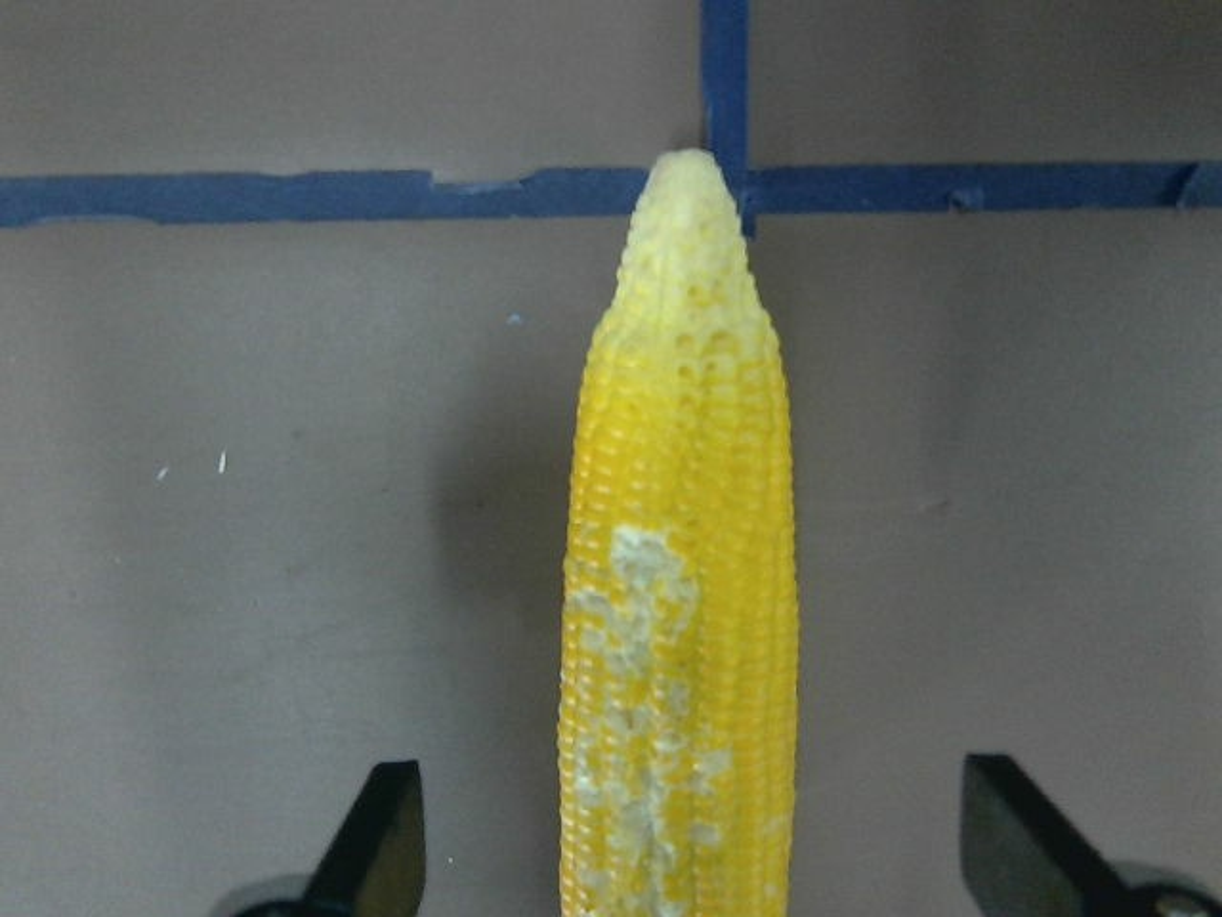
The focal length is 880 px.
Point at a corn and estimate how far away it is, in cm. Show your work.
Pixel: (680, 591)
Endpoints: (570, 532), (793, 537)
Apparent size = √((793 - 570)² + (537 - 532)²) = 223 px
Physical size ≈ 4.2 cm
Distance = focal length · physical size / apparent size = 880 · 4.2 / 223 = 16.6 cm
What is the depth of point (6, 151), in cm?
15.4
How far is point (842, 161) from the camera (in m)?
0.165
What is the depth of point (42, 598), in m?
0.178
